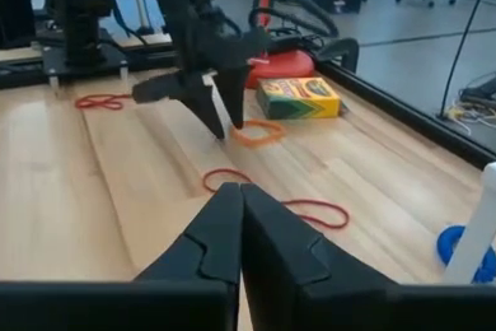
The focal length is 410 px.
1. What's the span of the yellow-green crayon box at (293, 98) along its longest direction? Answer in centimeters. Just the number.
10.7
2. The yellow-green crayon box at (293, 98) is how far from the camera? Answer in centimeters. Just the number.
53.7
